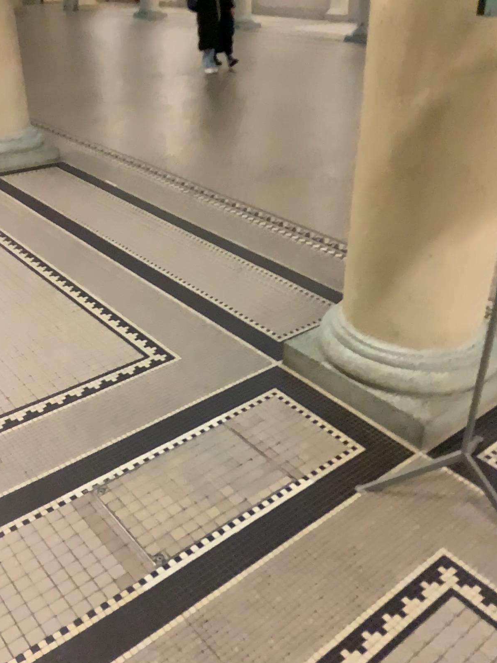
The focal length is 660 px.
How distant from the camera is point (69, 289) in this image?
3.43 meters

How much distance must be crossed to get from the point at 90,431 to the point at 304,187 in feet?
9.66

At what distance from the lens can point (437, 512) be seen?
2063 millimetres

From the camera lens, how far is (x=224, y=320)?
3.14 metres

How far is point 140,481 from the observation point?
219cm

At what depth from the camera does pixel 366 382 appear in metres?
2.49

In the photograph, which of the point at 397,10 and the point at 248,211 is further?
the point at 248,211

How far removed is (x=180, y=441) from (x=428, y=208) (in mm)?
1178

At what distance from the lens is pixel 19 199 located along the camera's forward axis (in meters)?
4.67

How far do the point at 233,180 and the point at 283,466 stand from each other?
3110 mm

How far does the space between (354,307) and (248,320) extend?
749mm

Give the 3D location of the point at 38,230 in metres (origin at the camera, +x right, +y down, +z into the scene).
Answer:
(-1.34, -0.65, 4.16)

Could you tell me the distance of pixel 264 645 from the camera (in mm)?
1664

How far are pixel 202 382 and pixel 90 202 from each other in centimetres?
243

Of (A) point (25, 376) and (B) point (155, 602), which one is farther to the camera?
(A) point (25, 376)

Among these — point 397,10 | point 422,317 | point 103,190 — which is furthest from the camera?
point 103,190

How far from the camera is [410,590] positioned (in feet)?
5.93

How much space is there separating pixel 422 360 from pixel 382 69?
102 centimetres

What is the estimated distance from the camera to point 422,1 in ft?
6.20

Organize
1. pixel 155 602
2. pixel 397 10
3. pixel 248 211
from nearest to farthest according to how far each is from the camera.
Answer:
pixel 155 602 → pixel 397 10 → pixel 248 211

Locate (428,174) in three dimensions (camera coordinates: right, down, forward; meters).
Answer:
(0.58, -0.50, 2.10)

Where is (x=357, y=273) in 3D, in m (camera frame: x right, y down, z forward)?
(0.41, -0.22, 2.47)

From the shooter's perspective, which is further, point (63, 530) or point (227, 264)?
point (227, 264)
